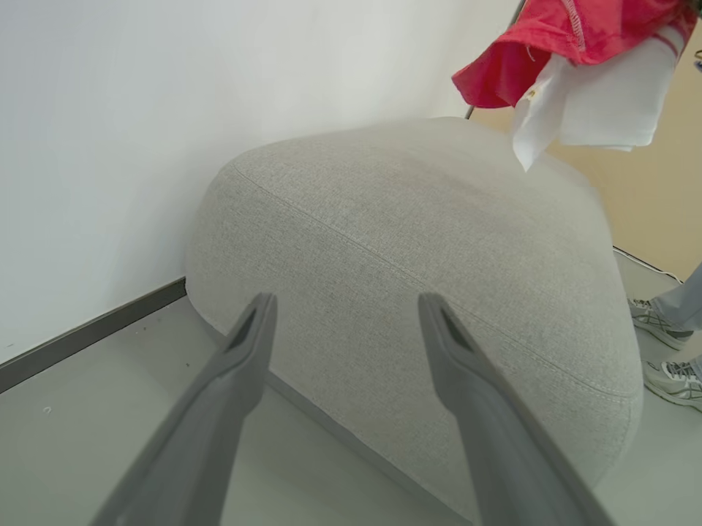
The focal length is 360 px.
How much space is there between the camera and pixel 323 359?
39.5 cm

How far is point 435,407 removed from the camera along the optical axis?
0.35 m

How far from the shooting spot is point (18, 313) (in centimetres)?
41.3

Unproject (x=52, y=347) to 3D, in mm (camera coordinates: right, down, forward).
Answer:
(-401, 114, 473)

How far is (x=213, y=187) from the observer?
0.43m

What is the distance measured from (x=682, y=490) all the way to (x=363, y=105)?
1029 millimetres

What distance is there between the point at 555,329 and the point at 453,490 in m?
0.20

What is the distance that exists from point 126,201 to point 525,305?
0.48 meters

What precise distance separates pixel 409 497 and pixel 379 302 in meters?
0.33

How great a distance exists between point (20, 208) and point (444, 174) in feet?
1.61

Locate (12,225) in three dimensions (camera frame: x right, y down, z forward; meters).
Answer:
(-0.344, -0.038, 0.353)

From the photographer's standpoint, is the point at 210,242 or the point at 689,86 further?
the point at 689,86

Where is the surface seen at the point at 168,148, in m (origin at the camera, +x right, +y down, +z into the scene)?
(-0.237, -0.149, 0.460)

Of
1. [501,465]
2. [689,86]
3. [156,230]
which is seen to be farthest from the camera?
[689,86]

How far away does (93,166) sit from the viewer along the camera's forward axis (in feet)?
1.29

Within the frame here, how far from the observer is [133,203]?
0.46 meters

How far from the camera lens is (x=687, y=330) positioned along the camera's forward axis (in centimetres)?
102.3

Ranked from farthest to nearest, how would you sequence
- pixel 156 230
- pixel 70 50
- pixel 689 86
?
pixel 689 86
pixel 156 230
pixel 70 50

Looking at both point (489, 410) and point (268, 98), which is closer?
point (489, 410)

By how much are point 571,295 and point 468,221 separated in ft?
0.42

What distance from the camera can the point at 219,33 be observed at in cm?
42.1

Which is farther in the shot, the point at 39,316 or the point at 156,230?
the point at 156,230

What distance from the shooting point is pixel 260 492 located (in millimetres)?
448
